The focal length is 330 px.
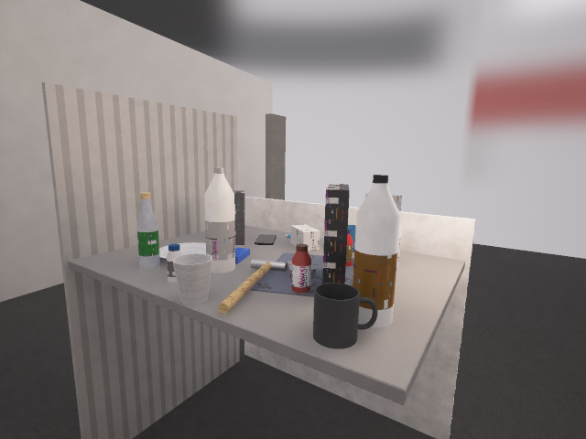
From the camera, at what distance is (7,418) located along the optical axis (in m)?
1.44

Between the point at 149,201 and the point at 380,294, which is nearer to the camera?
the point at 380,294

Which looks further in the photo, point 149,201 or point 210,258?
point 149,201

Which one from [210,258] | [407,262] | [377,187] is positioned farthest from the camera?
[407,262]

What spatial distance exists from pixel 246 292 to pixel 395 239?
1.261 ft

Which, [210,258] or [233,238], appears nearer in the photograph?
[210,258]

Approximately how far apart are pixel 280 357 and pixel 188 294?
120.5 cm

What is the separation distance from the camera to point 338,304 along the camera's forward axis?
22.90 inches

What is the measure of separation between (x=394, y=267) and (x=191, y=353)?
1.26m

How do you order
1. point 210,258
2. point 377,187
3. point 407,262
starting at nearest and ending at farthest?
1. point 377,187
2. point 210,258
3. point 407,262

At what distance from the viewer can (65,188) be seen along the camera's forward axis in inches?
41.07

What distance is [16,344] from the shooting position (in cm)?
200.9

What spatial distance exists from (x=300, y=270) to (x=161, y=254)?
21.51 inches

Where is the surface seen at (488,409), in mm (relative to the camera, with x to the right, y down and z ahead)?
(926, 900, 1551)

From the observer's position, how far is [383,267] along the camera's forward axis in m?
0.65

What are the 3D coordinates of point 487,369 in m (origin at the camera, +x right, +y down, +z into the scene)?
(1.102, 0.848, 1.855)

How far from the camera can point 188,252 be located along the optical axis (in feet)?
3.85

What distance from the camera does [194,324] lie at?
1566 mm

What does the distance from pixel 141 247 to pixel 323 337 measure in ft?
2.18

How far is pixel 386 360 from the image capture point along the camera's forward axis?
564 millimetres

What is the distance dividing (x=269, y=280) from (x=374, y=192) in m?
0.42

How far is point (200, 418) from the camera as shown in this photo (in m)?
1.46

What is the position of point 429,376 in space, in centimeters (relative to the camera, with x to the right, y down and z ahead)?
(56.8, 65.1, 135.8)
